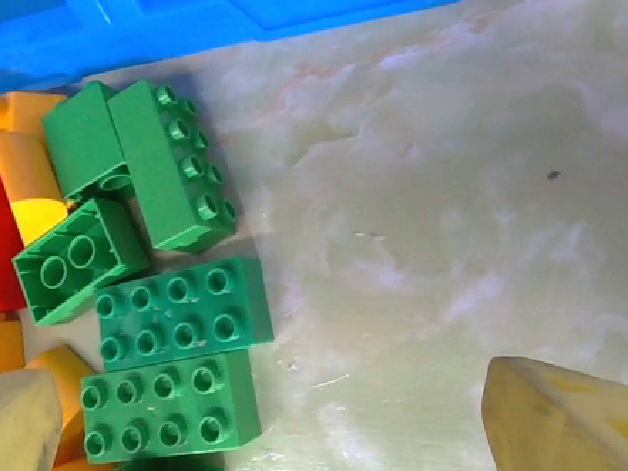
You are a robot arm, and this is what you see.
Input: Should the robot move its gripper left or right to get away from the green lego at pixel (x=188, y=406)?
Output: right
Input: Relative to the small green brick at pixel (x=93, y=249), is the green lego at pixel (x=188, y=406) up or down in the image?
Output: down
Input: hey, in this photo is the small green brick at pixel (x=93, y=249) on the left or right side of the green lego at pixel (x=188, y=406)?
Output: left
